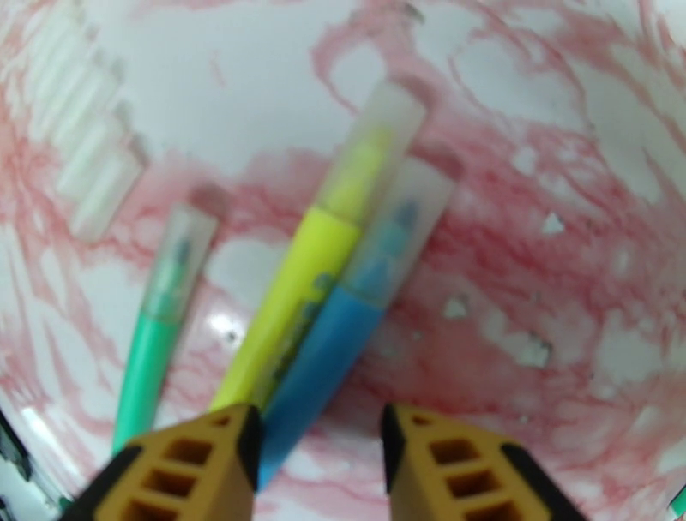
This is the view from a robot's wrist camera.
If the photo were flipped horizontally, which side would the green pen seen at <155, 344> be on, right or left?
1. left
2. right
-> 2.
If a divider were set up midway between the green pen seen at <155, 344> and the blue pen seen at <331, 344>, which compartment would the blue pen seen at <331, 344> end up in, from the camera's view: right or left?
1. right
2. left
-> 1.
